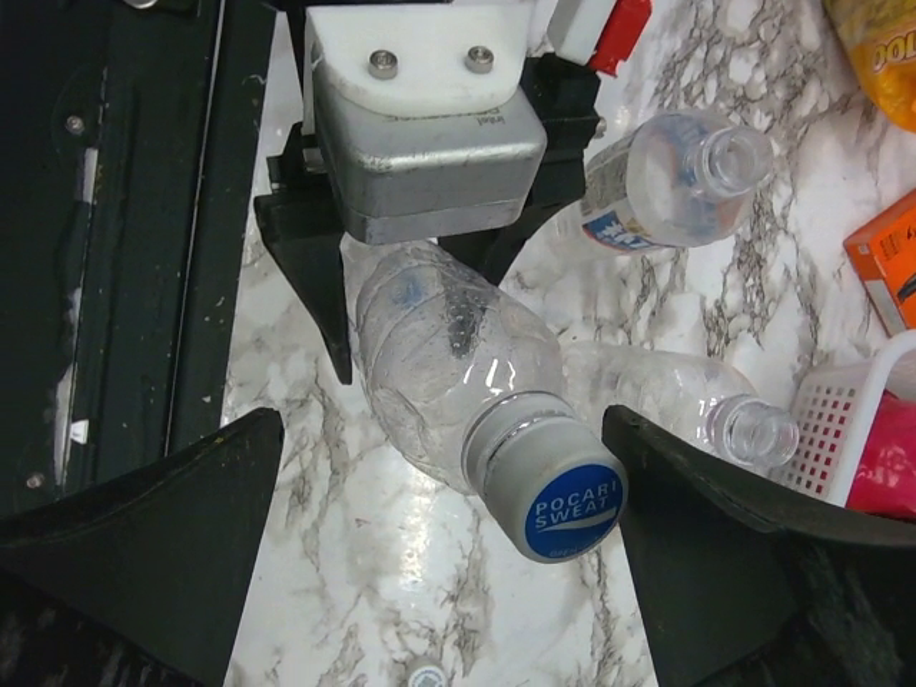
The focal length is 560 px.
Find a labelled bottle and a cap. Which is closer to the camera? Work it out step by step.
Labelled bottle: at (676, 185), depth ≈ 27.0 cm
Cap: at (548, 480), depth ≈ 11.4 cm
Compare the depths: 11.4 < 27.0
Closer: cap
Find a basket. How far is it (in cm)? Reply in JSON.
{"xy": [837, 400], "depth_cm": 41.4}
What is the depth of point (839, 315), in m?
0.48
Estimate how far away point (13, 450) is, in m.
0.37
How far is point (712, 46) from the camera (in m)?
0.45
